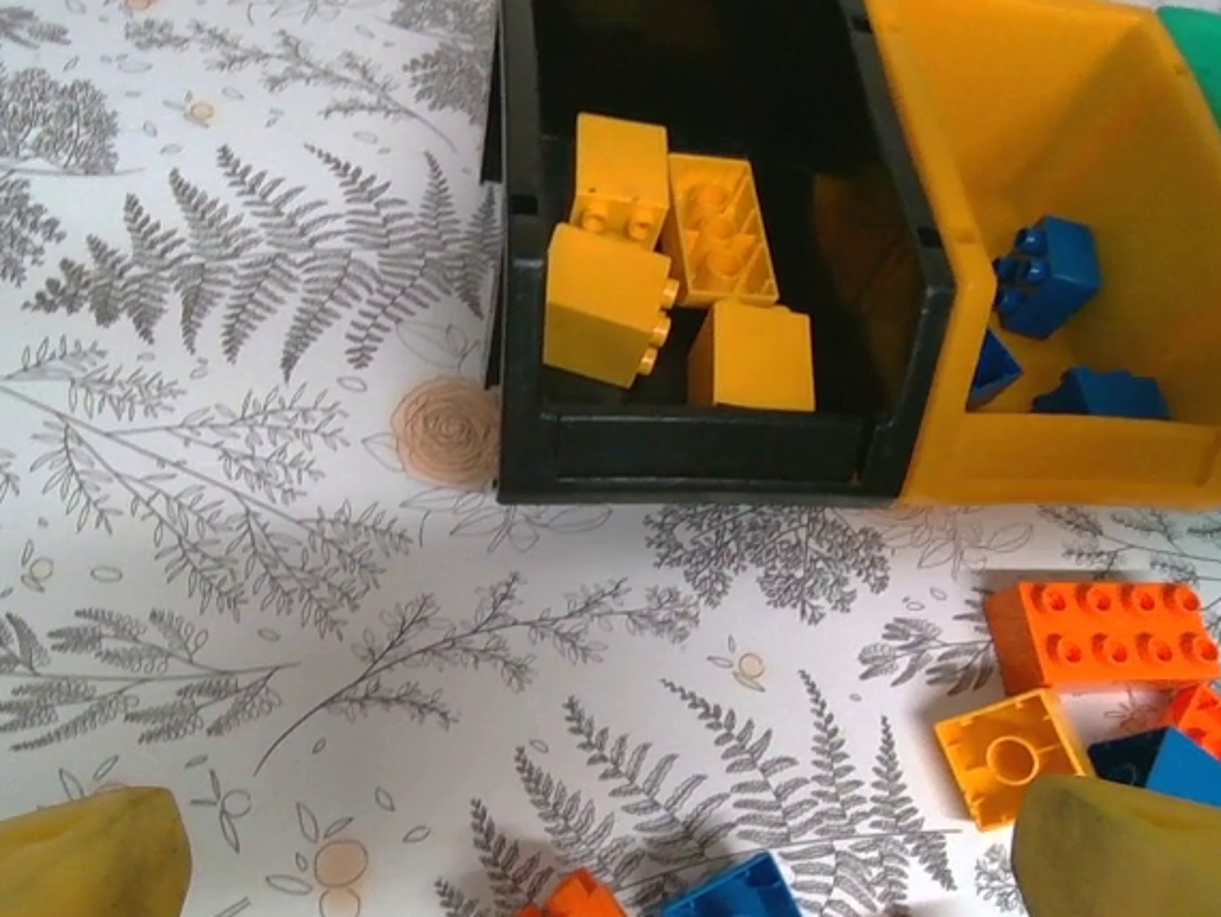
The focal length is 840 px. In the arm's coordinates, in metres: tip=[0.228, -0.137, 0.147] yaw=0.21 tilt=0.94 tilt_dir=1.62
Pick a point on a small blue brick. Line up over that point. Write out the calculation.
Small blue brick: pixel (1164, 761)
Spot straight below the gripper: (487, 887)
Error right in the picture ≈ 0.181 m
Error up in the picture ≈ 0.030 m
Picture right, in the arm's axes = (cos(yaw), sin(yaw)) = (cos(0.21), sin(0.21)) = (0.978, 0.208)
Picture up, in the arm's axes = (-sin(yaw), cos(yaw)) = (-0.208, 0.978)
Move = error right × picture right + error up × picture up = 0.181 × (0.978, 0.208) + 0.030 × (-0.208, 0.978) = (0.171, 0.067) m
Target = tip + move = (0.228, -0.137) + (0.171, 0.067) = (0.399, -0.070) m
Length of the move = √(0.171² + 0.067²) = 0.184 m
Already lined up (within 0.02 m)? 0.184 ≥ 0.02, so no
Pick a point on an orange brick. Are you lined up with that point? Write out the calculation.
Orange brick: pixel (1069, 637)
Spot straight below the gripper: (487, 887)
Error right in the picture ≈ 0.169 m
Error up in the picture ≈ 0.066 m
Picture right, in the arm's axes = (cos(yaw), sin(yaw)) = (cos(0.21), sin(0.21)) = (0.978, 0.208)
Picture up, in the arm's axes = (-sin(yaw), cos(yaw)) = (-0.208, 0.978)
Move = error right × picture right + error up × picture up = 0.169 × (0.978, 0.208) + 0.066 × (-0.208, 0.978) = (0.152, 0.100) m
Target = tip + move = (0.228, -0.137) + (0.152, 0.100) = (0.380, -0.037) m
Length of the move = √(0.152² + 0.100²) = 0.182 m
Lined up (within 0.02 m)? 0.182 ≥ 0.02, so no
